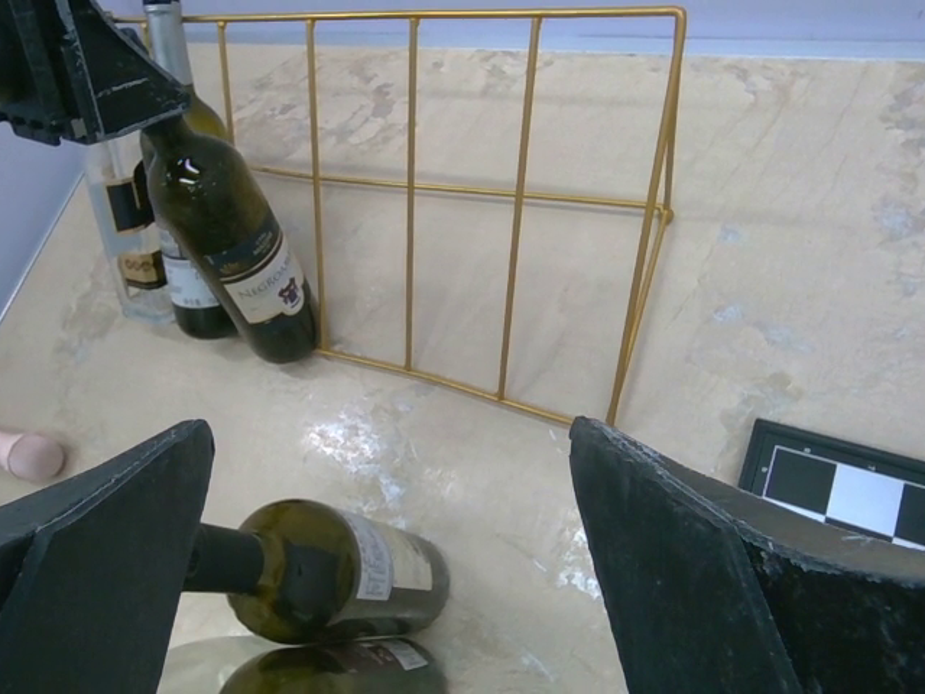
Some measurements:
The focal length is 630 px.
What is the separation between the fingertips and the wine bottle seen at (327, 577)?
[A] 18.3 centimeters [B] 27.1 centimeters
A
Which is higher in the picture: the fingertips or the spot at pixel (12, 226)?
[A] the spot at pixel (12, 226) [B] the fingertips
A
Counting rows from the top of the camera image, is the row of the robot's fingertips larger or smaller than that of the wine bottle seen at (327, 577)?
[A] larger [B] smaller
B
